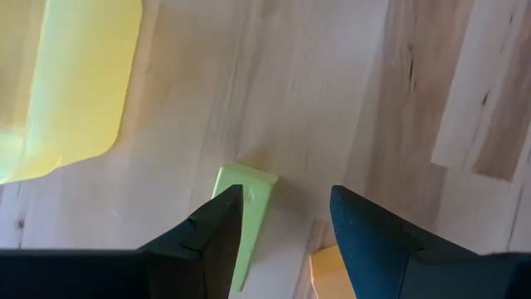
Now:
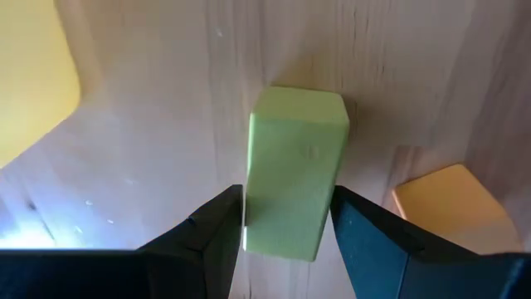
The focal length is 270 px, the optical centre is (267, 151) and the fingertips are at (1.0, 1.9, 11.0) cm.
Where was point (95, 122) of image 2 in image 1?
[112, 166]
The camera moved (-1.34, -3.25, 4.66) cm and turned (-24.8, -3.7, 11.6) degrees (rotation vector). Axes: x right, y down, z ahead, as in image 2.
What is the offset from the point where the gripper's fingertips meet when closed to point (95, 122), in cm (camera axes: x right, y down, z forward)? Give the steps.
Same point in image 1: (112, 166)
Lens distortion: small
Without the rotation = (112, 166) rotated by (24.8, 3.7, -11.6) degrees = (122, 77)
Parallax in y = 77 - 122 = -45 px
Pixels from centre = 77 - 151 = -74 px
Depth = (focal length · move down - pixels from centre · move ahead) / parallax = (270 · (-3.25) - (-74) · 4.66) / (-45) = (-877.5 - (-344.84)) / (-45) = -532.66 / (-45) = 11.8 cm
Right of the camera = (x - centre x) · depth / focal length = (95 - 267) · 11.8 / 270 = -7.5 cm
Down from the camera = (y - centre y) · depth / focal length = (122 - 151) · 11.8 / 270 = -1.3 cm
Offset = (right, down, depth) - fingertips = (-7.5, -1.3, 11.8) - (1.0, 1.9, 11.0) = (-8.5, -3.2, 0.8) cm
Between the fingers? no
